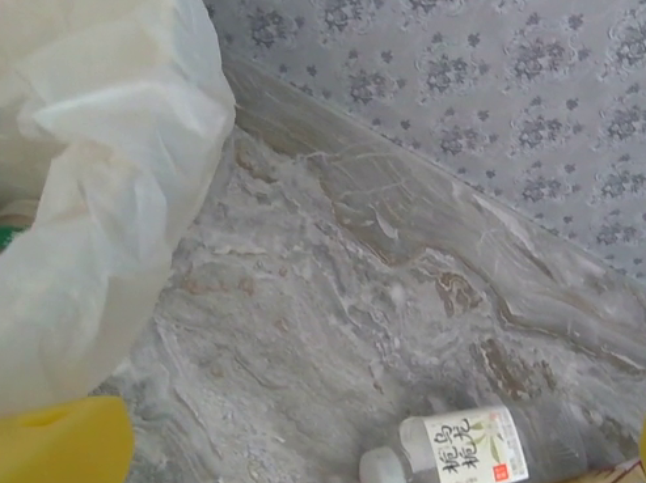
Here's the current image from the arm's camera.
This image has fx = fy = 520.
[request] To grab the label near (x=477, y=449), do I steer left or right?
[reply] Right
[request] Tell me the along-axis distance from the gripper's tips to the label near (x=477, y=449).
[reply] Around 21.4 cm
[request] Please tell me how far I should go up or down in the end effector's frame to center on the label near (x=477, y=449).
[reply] Down by 24.6 cm
